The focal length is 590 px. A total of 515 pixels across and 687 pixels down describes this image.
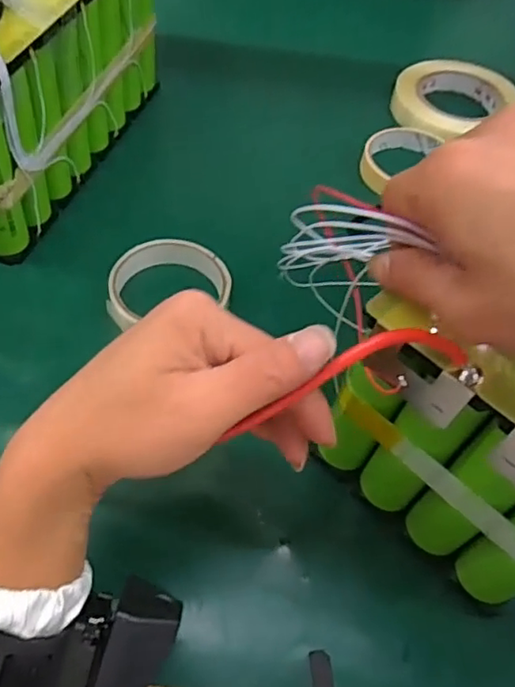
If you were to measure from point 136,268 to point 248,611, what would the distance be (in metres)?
0.245

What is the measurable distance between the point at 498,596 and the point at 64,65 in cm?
43.6

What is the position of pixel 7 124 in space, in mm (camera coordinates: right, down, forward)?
(-162, -140, 372)

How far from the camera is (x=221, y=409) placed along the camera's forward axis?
21.7 centimetres

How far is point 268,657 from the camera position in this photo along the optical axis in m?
0.305

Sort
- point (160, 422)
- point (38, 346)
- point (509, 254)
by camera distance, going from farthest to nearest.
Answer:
point (38, 346), point (160, 422), point (509, 254)

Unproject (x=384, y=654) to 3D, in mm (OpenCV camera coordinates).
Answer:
(66, 167, 322)

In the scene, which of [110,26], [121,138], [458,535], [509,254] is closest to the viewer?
[509,254]

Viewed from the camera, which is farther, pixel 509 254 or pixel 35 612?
pixel 35 612

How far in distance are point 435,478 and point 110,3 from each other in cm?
41.1

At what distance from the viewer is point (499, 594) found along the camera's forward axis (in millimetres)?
328

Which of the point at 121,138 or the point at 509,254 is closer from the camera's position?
the point at 509,254

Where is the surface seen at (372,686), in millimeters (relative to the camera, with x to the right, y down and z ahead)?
(58, 177, 309)

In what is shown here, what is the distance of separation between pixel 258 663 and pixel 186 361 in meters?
0.179

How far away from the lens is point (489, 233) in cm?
19.6

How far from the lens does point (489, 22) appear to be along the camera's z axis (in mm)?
834

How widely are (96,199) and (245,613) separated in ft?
1.146

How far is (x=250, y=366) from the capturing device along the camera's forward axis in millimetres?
220

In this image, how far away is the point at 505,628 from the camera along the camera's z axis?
332 millimetres

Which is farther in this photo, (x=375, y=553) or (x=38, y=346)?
(x=38, y=346)

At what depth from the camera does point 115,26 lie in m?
0.470

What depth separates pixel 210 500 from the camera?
36.5cm

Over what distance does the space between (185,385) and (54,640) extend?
0.121 metres
